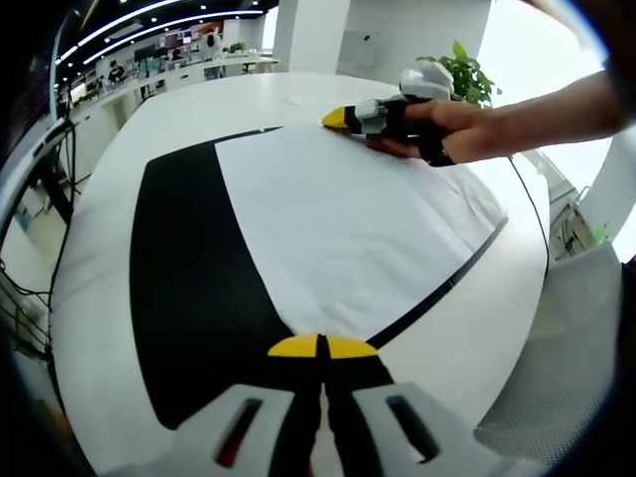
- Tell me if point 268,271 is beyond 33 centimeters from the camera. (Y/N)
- N
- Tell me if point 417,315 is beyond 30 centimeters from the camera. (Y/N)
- N
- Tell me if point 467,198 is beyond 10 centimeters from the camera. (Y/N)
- Y
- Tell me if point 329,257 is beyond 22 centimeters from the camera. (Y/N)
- N
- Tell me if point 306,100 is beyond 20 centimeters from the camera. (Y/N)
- Y
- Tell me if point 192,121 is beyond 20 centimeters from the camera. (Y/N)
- Y
